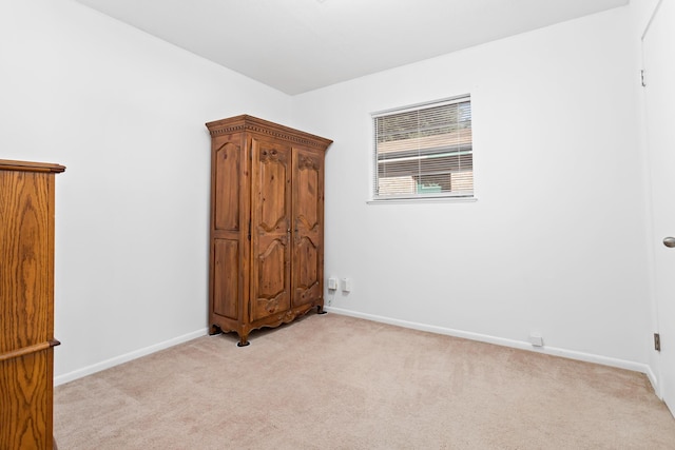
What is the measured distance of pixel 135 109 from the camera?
100 inches

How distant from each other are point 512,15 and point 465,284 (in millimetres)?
2114

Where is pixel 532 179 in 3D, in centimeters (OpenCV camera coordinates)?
(153, -36, 263)

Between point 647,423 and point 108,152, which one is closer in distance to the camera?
point 647,423

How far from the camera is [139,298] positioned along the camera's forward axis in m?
2.58

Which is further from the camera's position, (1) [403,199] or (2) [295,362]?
(1) [403,199]

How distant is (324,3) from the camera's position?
2.32 meters

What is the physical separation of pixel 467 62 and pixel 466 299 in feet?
6.81

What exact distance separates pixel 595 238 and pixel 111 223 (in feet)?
11.4

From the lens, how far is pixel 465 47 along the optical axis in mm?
2922

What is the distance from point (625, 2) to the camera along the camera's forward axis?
2.30 metres

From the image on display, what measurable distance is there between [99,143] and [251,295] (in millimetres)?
1579

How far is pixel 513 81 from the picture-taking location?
2.71 metres

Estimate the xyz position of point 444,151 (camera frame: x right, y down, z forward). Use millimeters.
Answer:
(991, -684, 3092)

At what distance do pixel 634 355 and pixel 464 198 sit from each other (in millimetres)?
1580

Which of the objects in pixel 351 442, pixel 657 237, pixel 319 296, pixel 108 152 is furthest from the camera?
pixel 319 296

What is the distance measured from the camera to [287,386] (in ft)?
6.80

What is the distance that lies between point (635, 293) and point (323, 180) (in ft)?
9.17

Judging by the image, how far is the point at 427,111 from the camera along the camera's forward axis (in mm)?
3191

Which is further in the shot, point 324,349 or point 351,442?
point 324,349

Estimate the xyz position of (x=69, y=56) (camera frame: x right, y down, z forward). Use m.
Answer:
(-1.78, -1.12, 2.21)

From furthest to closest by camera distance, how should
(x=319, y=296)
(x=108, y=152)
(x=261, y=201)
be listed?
(x=319, y=296) > (x=261, y=201) > (x=108, y=152)

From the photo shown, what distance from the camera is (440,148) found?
123 inches
